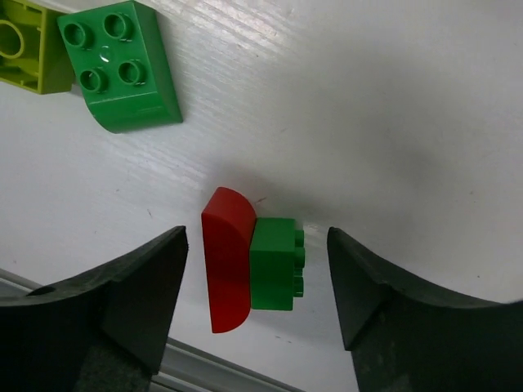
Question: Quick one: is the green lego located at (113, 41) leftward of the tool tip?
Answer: Yes.

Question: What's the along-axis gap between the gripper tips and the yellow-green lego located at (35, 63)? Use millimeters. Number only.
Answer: 38

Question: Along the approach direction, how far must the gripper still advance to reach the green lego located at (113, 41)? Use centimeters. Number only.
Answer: 3.7

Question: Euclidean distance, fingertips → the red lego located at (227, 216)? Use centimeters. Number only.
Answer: 2.2

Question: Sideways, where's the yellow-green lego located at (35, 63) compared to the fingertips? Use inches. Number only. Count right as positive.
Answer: -3.4

